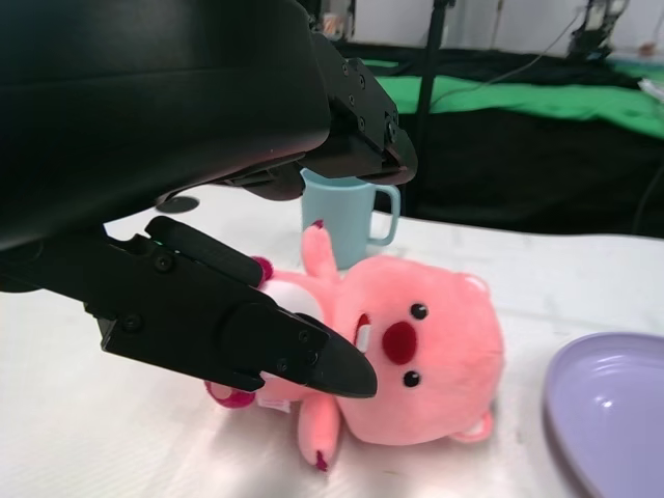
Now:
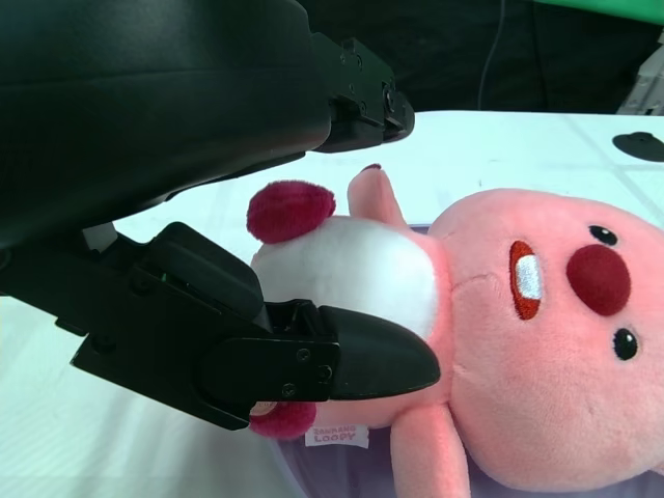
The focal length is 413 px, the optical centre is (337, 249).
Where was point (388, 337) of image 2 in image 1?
on the gripper
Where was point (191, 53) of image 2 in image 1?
on the gripper
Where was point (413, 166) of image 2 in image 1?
[607, 281]
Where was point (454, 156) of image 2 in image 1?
[644, 276]
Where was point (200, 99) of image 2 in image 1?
on the gripper
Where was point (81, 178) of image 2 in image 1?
on the gripper
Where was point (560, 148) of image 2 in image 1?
out of view
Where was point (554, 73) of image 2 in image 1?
out of view
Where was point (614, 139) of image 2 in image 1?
out of view
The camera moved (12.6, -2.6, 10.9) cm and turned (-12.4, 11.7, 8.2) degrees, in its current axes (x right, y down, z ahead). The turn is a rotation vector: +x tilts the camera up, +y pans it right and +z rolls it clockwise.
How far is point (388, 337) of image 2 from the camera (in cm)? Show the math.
In image 1: it moves with the camera, so can't triangulate
Depth ≈ 11.1 cm
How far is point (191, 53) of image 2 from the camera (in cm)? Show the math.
In image 1: it moves with the camera, so can't triangulate
Depth ≈ 6.3 cm
